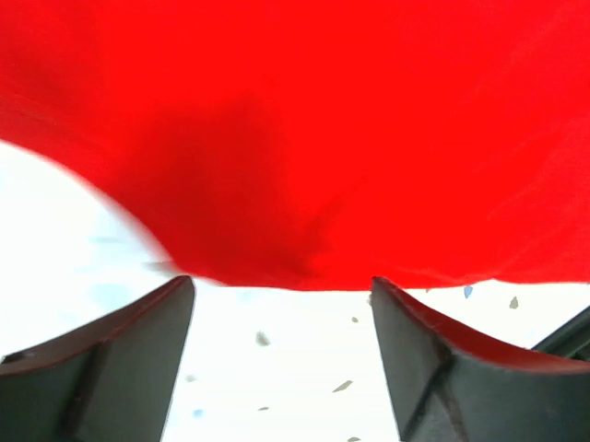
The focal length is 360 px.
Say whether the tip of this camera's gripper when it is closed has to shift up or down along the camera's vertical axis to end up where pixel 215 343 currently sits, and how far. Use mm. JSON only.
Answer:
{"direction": "down", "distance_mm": 46}

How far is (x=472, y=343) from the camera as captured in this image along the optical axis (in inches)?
3.14

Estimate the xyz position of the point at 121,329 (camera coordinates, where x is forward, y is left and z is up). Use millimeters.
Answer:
(89, 45, -26)

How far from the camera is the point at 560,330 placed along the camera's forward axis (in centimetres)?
26.1

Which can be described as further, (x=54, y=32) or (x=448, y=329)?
(x=54, y=32)

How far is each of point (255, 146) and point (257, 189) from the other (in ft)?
0.055

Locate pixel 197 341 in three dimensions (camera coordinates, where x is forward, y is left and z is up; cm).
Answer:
(20.7, 6.0, -6.8)

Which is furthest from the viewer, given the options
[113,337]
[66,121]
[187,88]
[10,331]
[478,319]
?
[478,319]

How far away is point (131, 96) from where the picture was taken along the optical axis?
139mm

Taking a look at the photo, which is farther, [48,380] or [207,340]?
[207,340]

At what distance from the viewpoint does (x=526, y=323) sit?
251 millimetres

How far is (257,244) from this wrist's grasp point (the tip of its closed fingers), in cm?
1.9

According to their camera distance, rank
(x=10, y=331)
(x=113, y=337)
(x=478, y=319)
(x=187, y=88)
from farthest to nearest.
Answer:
(x=478, y=319) > (x=10, y=331) > (x=187, y=88) > (x=113, y=337)

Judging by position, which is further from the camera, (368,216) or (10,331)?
(10,331)

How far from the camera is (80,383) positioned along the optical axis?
7.1 cm

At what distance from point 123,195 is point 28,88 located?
5.1cm

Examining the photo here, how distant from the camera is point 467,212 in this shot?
0.156 metres

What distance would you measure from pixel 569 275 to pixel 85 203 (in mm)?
284

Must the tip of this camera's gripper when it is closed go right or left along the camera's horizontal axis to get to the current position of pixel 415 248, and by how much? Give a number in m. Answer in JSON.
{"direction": "right", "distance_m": 0.060}

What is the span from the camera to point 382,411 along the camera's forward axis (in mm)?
269

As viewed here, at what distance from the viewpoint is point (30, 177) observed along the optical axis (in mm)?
150

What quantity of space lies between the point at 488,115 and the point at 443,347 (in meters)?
0.099

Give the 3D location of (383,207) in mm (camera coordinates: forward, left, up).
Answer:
(151, -34, 7)

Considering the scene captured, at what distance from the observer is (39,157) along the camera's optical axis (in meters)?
0.147

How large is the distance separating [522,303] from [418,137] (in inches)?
6.65

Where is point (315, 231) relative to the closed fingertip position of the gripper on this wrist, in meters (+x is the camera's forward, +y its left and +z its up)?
(0.001, -0.014, 0.021)

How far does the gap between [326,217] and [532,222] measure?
0.324 ft
